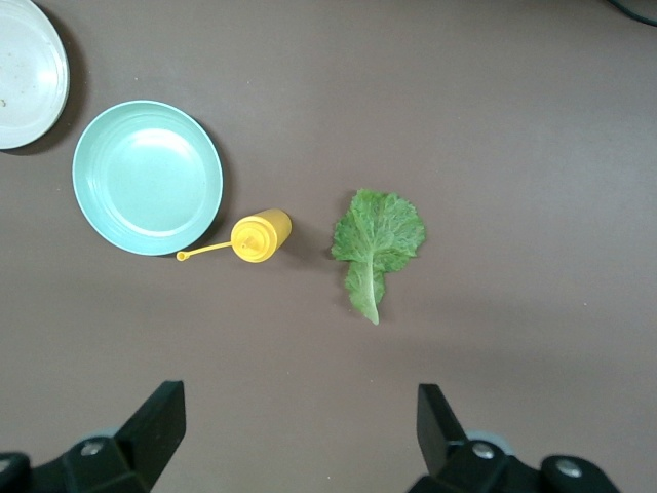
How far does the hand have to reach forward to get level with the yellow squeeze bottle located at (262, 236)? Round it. ~23 centimetres.
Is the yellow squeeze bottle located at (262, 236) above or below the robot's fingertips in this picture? Above.
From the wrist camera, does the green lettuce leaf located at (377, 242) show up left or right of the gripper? Right.
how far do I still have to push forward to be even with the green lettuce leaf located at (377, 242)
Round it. ~36 centimetres.
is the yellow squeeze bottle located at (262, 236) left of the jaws Yes.
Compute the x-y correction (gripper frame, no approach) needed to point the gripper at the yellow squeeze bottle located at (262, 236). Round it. Left 5 centimetres; up 4 centimetres.
